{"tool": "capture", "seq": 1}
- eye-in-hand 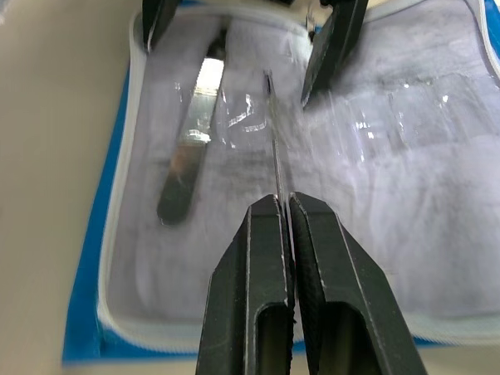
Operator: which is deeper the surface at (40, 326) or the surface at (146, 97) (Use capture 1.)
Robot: The surface at (146, 97).
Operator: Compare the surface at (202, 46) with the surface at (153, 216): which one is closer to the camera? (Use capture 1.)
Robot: The surface at (153, 216).
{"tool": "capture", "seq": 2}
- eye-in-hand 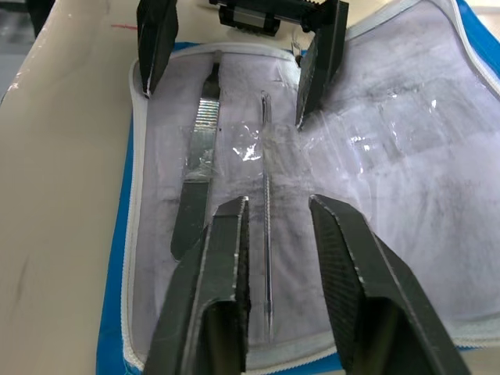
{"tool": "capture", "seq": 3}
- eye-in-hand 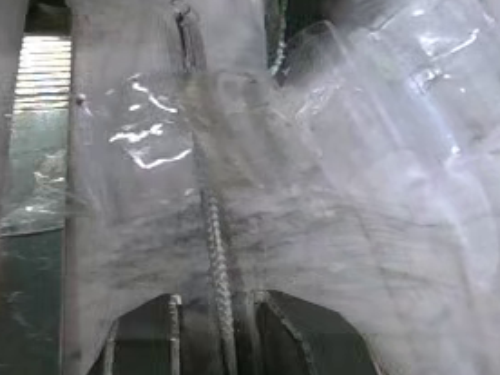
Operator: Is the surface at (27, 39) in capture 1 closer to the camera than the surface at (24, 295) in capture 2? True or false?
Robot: False.
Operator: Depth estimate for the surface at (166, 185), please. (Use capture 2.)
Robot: 12.6 cm.
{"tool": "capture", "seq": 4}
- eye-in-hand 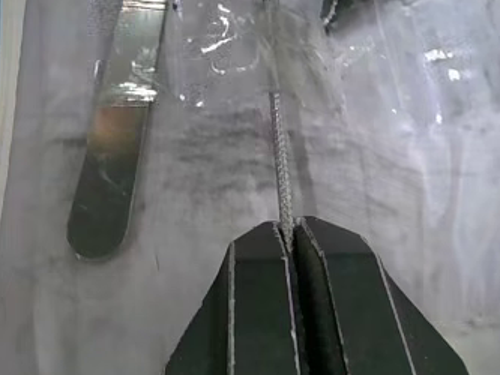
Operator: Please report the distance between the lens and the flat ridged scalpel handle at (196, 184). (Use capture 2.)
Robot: 12.7 cm.
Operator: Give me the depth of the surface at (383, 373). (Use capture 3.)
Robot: 7.6 cm.
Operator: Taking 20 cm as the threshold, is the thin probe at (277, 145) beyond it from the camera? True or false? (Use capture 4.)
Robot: False.
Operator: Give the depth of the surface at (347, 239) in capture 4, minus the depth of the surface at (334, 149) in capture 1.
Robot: -4.5 cm.
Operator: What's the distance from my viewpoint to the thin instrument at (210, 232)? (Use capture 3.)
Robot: 11.1 cm.
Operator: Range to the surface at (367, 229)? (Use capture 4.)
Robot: 12.2 cm.
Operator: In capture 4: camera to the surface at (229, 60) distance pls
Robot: 13.3 cm.
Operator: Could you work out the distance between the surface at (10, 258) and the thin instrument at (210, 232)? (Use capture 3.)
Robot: 3.1 cm.
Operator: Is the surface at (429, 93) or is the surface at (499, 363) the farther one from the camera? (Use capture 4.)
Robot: The surface at (429, 93).
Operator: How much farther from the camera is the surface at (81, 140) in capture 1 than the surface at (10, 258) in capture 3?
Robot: 2.0 cm.
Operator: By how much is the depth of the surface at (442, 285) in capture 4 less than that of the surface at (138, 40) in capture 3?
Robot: 2.6 cm.
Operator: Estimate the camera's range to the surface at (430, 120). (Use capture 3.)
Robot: 12.6 cm.
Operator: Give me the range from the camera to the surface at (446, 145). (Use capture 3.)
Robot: 12.2 cm.
